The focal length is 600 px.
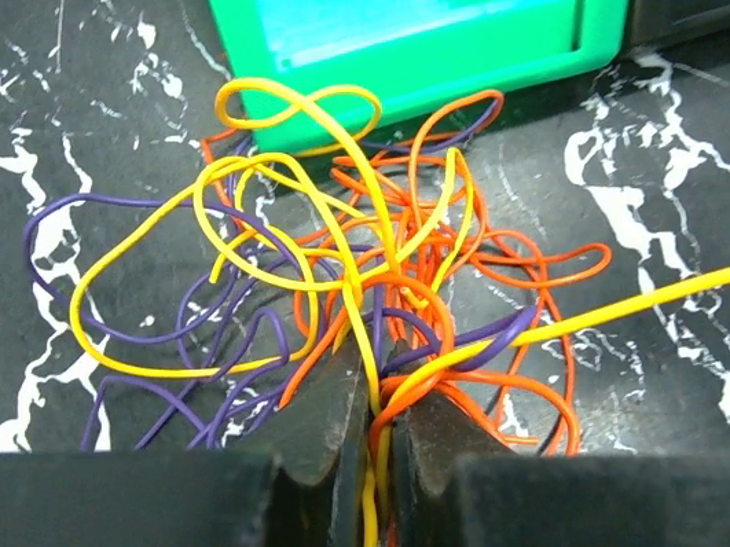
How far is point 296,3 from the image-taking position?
21.5 cm

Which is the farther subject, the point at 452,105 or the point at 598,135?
the point at 598,135

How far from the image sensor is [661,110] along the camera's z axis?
0.722ft

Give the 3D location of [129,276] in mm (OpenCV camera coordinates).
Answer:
(-77, 1, 199)

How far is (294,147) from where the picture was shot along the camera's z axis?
17.9 cm

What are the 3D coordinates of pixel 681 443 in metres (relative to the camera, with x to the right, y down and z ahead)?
(0.110, 0.059, 0.200)

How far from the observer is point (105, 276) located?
19.8 cm

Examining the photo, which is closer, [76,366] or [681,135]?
[76,366]

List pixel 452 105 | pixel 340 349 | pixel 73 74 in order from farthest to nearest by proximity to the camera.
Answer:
pixel 73 74 > pixel 452 105 > pixel 340 349

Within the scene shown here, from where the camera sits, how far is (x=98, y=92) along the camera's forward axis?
20.8cm

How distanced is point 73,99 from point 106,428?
11.2 cm

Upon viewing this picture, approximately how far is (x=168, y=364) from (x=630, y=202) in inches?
6.73

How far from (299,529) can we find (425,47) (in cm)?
15.3

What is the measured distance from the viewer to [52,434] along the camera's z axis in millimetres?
189

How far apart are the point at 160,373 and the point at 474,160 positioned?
129mm

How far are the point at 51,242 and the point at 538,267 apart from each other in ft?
0.540

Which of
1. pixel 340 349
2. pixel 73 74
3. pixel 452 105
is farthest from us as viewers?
pixel 73 74

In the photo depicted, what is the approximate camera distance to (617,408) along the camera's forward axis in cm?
20.1

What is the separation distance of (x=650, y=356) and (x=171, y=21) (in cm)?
20.7

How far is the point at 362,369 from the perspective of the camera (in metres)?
0.118

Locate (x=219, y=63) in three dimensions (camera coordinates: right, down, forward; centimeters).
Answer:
(-5.1, -7.4, 21.3)

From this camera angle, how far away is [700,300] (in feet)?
0.684
